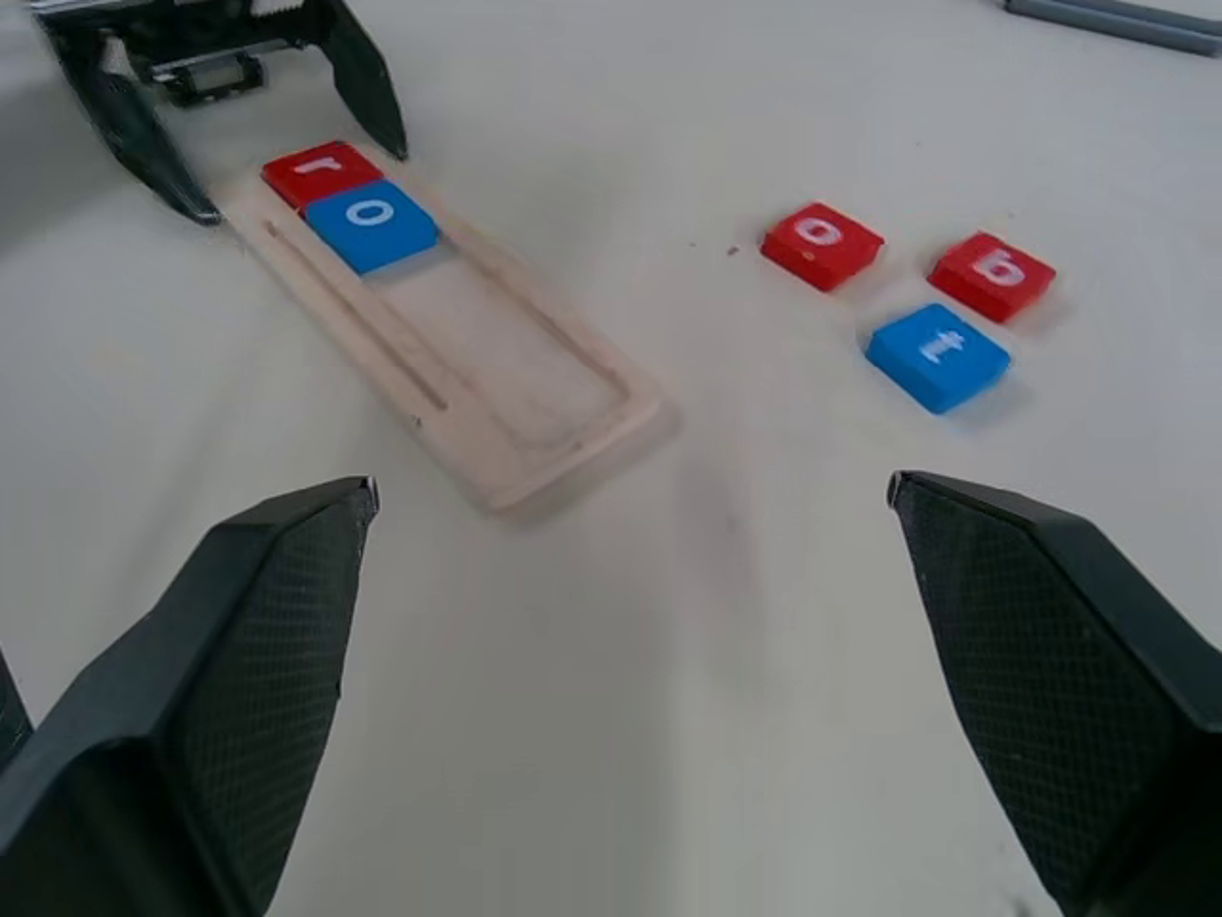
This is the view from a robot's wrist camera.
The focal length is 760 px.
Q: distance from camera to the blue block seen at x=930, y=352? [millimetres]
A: 229 millimetres.
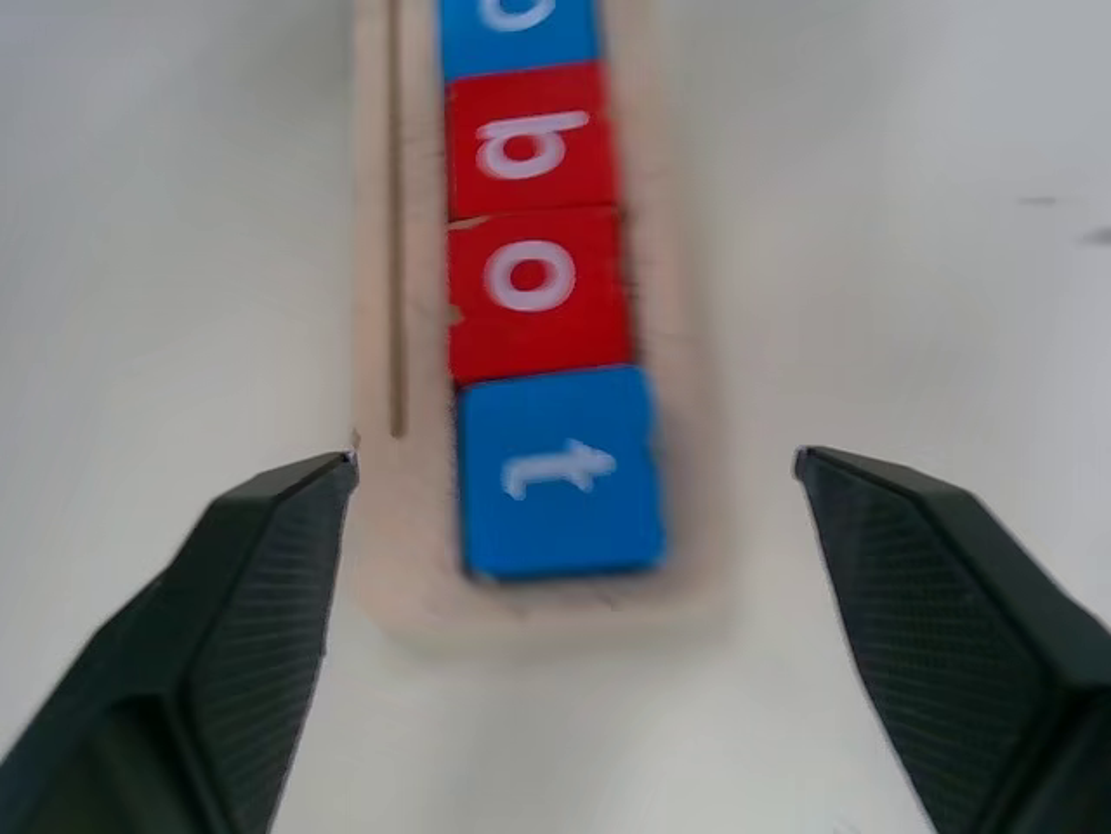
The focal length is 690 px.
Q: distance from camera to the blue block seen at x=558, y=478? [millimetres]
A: 112 millimetres.
